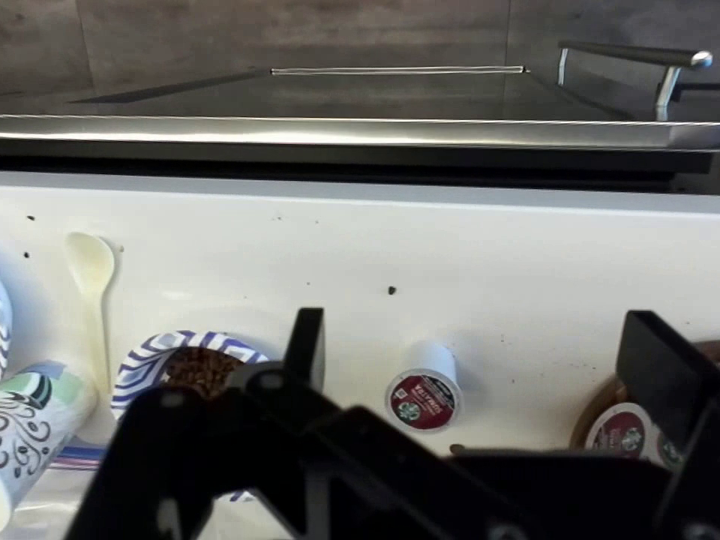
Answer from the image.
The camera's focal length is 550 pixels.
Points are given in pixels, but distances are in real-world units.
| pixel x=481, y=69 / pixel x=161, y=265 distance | 33.2 inches |
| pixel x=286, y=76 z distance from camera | 39.8 inches |
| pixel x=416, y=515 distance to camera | 2.9 inches |
